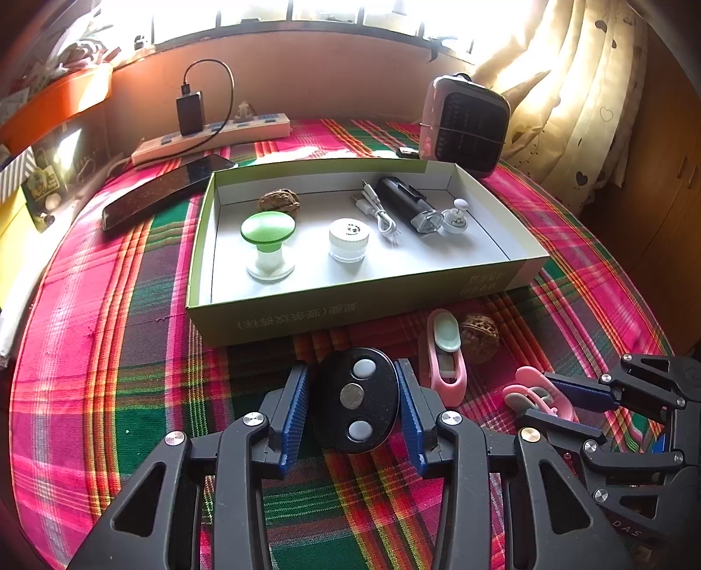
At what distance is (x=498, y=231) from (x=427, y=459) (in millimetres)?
215

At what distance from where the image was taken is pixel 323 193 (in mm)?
233

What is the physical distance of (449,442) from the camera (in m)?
0.071

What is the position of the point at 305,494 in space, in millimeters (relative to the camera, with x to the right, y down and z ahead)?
(-20, 85, 93)

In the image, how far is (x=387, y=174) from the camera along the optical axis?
23.8cm

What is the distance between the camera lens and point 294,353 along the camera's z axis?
0.136m

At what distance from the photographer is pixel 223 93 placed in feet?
1.193

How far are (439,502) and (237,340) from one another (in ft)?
0.417

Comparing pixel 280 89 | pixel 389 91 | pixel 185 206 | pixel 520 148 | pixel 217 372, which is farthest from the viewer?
pixel 520 148

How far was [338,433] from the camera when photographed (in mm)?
100

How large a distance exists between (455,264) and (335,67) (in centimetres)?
48.0

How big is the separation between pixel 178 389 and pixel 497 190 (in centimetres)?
40.5

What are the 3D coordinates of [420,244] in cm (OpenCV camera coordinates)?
(5.5, -4.2, 20.4)

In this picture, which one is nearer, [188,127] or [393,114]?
[188,127]

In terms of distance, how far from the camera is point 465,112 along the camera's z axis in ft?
0.802

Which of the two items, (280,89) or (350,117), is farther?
(350,117)

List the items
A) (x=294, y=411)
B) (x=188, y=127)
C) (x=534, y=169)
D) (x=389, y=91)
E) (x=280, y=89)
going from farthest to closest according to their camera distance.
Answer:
(x=534, y=169)
(x=389, y=91)
(x=280, y=89)
(x=188, y=127)
(x=294, y=411)

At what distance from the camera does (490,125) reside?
0.253 metres

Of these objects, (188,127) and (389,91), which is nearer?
(188,127)

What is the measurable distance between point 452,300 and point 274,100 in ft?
1.659

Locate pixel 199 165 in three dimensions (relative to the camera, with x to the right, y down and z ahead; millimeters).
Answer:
(-173, -152, 248)

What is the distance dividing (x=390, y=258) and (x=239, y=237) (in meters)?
0.112

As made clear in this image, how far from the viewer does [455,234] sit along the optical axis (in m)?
0.220
